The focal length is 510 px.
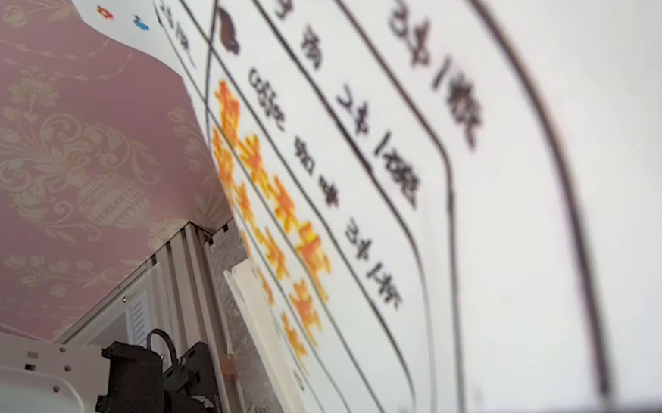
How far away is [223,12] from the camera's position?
12.0 centimetres

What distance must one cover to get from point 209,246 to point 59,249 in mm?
205

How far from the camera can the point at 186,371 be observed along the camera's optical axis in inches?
26.19

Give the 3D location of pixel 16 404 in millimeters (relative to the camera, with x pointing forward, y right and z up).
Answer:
(468, -248, -146)

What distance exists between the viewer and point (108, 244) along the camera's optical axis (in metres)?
0.824

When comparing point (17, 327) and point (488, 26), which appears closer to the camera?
point (488, 26)

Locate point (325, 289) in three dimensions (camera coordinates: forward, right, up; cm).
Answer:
(13.7, 0.0, -2.0)

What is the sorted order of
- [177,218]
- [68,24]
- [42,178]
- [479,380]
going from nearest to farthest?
[479,380] < [68,24] < [42,178] < [177,218]

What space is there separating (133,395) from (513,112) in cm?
55.1

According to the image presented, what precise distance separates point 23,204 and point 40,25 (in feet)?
0.775

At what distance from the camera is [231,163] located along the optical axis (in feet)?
0.560

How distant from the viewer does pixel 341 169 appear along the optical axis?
0.330 ft

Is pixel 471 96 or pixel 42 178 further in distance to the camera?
pixel 42 178

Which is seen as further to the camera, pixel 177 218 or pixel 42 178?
pixel 177 218

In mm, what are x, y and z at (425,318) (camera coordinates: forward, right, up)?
(86, 16, -17)

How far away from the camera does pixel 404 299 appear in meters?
0.093

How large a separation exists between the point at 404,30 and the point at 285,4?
0.038 m

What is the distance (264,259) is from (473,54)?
14.2 centimetres

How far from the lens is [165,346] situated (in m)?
0.722

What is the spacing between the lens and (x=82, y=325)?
2.873ft

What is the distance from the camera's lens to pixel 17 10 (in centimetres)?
60.8

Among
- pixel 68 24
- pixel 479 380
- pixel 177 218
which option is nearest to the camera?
pixel 479 380

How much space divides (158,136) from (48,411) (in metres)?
0.365
